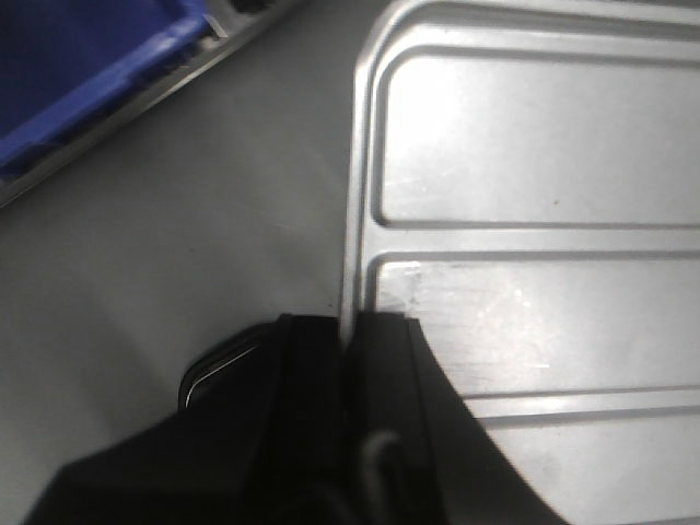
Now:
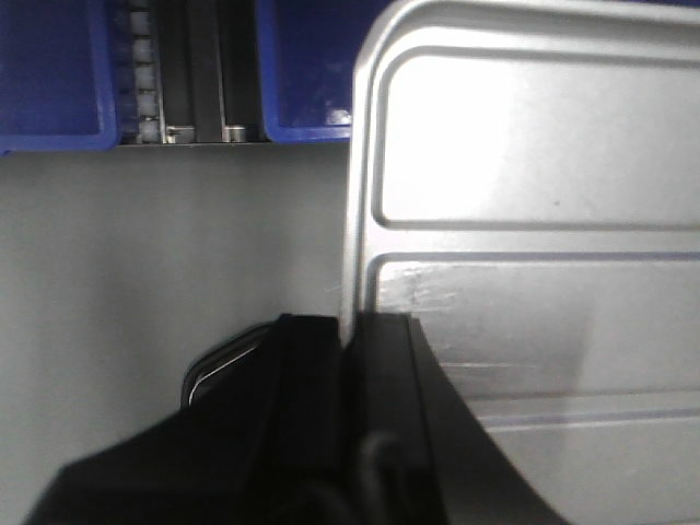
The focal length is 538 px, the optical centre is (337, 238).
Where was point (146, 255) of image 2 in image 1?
[143, 256]
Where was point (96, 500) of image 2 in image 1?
on the gripper
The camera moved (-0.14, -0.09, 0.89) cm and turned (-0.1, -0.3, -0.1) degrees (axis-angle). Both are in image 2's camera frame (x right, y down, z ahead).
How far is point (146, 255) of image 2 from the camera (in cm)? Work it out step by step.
Match in image 1: (143, 256)
Lens distortion: small
Without the rotation = (143, 256) rotated by (0.1, 0.3, 0.1) degrees = (146, 255)
Parallax in x = 146 - 146 = 0 px, too small to triangulate
Depth ≈ 93.3 cm
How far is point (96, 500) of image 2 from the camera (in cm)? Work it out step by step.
Match in image 1: it moves with the camera, so can't triangulate
Depth ≈ 5.5 cm
